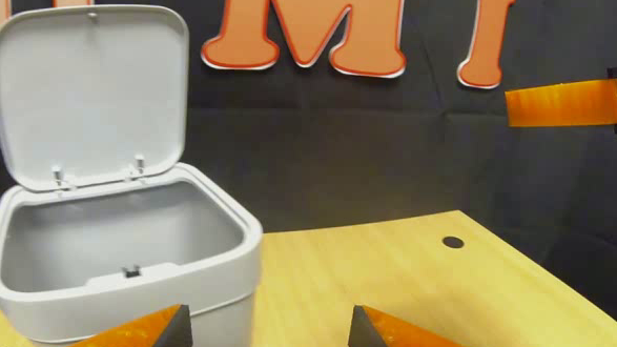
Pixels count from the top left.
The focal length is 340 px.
**Question:** Is pixel (119, 288) or is pixel (335, 189) the farther one from the camera? Answer in a sentence.
**Answer:** Ranking pixel (119, 288) and pixel (335, 189) by depth, the farther comes out as pixel (335, 189).

**Question:** Pixel (302, 204) is how far from the camera? Answer in a sentence.
**Answer:** Pixel (302, 204) has a depth from the camera of 726 mm.

**Question:** How far is pixel (265, 239) from where the picture was taken? Answer in a sentence.
**Answer:** Pixel (265, 239) is at a depth of 732 mm.

**Question:** Now determine: pixel (125, 246) or pixel (146, 282), which is farther from the camera? Answer in a sentence.
**Answer:** Of pixel (125, 246) and pixel (146, 282), the more remote from the camera is pixel (125, 246).

